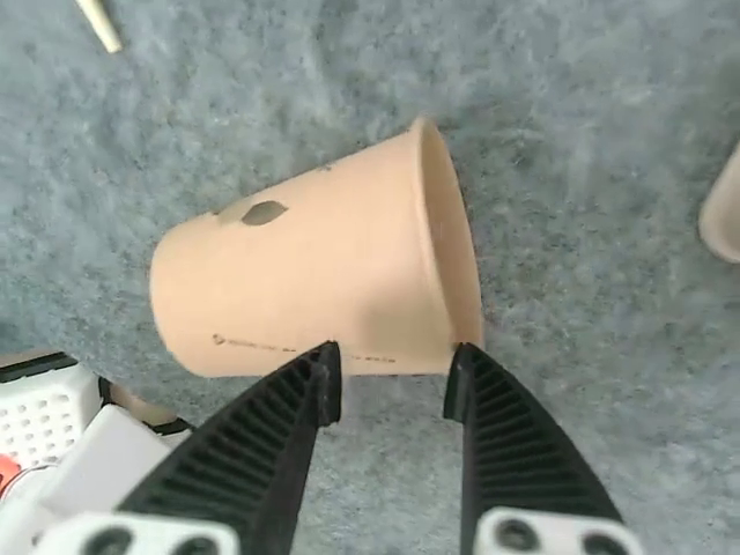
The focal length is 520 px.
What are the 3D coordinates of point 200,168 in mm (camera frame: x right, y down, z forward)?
(-62, -38, 179)

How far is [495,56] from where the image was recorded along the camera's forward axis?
157 mm

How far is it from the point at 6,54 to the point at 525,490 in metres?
0.196

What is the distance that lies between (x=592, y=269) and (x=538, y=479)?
0.383ft

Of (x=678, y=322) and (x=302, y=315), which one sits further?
(x=678, y=322)

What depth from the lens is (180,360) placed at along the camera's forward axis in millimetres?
158

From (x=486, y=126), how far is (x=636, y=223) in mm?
62

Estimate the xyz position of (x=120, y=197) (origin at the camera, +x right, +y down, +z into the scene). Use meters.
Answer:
(-0.093, -0.029, 0.186)

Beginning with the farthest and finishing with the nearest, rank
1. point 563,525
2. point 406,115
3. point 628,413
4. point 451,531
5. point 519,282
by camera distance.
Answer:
1. point 451,531
2. point 628,413
3. point 519,282
4. point 406,115
5. point 563,525

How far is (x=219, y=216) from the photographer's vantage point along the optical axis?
0.154 metres

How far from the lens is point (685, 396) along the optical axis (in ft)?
0.690

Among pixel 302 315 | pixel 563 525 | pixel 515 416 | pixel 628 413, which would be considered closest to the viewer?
pixel 563 525

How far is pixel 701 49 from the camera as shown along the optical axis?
0.152 meters

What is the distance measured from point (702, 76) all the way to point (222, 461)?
0.167 meters

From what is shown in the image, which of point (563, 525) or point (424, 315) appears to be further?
point (424, 315)

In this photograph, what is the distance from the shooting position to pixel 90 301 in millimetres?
207

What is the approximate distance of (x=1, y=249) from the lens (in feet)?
0.655

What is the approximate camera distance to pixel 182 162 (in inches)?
7.04

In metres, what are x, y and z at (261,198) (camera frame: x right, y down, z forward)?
(-0.034, -0.023, 0.147)

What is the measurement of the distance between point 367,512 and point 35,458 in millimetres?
153

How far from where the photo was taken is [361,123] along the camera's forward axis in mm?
168

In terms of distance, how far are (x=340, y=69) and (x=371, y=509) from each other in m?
0.203

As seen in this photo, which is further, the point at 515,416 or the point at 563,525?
the point at 515,416
